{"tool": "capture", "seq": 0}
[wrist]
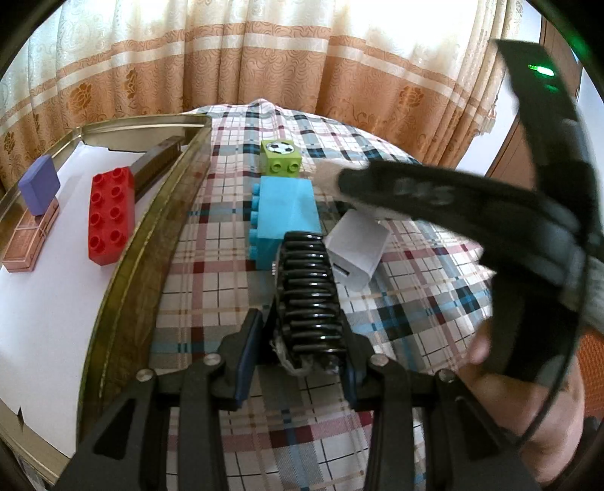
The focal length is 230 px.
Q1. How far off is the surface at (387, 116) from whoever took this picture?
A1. 58 cm

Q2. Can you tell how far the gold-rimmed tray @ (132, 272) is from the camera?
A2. 8 cm

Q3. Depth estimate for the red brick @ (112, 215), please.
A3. 11 cm

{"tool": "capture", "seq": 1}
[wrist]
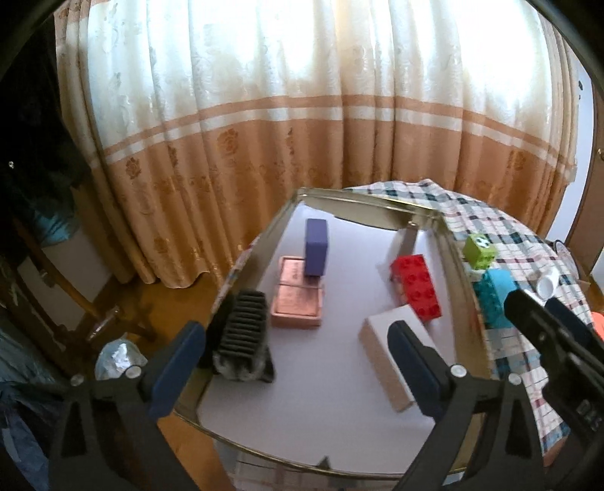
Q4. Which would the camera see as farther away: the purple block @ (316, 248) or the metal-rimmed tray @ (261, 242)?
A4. the metal-rimmed tray

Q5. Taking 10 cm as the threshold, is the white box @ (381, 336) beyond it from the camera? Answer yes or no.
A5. yes

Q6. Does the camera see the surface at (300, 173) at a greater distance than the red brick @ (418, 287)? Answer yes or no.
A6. yes

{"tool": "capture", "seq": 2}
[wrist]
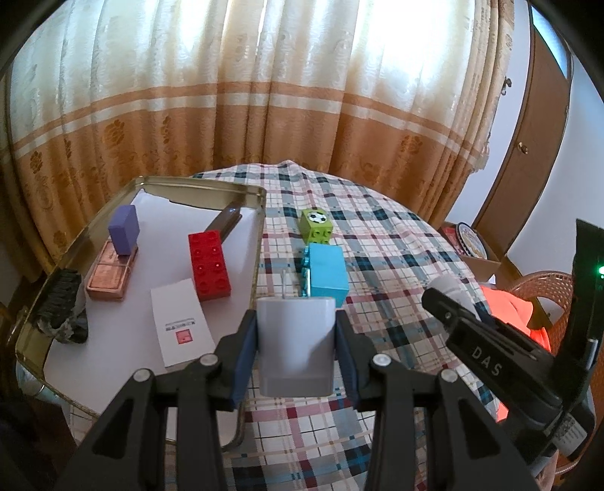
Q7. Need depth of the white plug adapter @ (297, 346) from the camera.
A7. 10 cm

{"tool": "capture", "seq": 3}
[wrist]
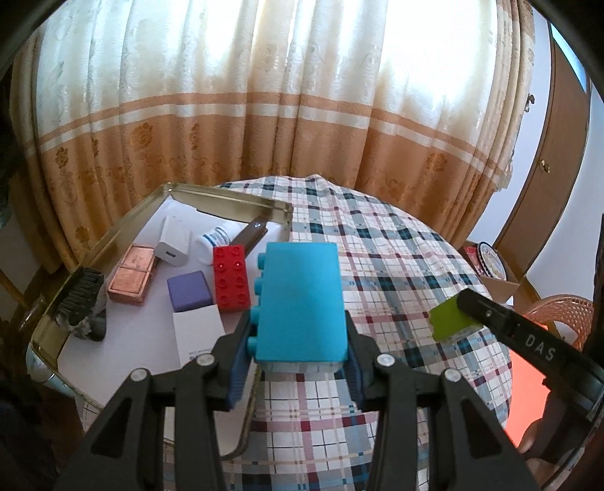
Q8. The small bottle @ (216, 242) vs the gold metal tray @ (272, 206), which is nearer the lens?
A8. the small bottle

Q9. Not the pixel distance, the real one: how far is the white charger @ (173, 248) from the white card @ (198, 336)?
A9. 11 cm

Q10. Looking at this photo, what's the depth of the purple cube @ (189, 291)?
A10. 20 cm

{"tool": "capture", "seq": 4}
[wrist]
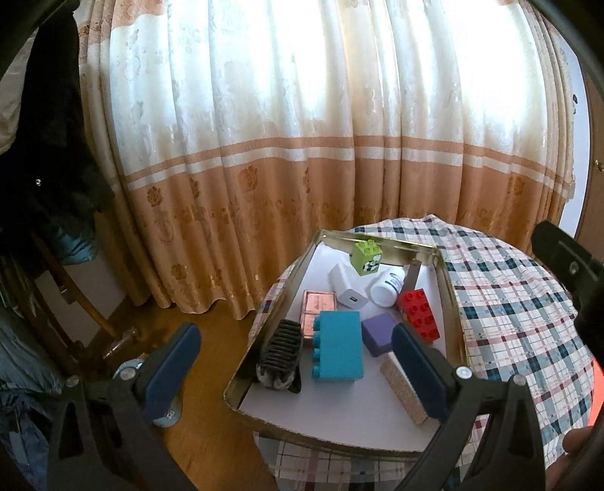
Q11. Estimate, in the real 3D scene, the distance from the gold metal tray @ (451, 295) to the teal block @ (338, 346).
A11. 16 cm

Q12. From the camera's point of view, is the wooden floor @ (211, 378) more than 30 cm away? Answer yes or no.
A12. yes

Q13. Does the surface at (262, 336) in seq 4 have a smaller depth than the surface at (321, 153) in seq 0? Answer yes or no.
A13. yes

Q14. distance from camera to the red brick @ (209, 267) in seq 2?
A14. 20 cm

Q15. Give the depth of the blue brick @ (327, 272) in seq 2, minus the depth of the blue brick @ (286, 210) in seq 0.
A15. 8 cm

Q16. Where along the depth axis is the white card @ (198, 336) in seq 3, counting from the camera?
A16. 16 cm

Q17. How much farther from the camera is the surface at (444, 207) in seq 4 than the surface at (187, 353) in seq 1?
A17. 47 cm

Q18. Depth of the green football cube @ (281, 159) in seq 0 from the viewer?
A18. 19 cm

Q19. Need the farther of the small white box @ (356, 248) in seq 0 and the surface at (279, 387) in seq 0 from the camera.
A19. the small white box @ (356, 248) in seq 0

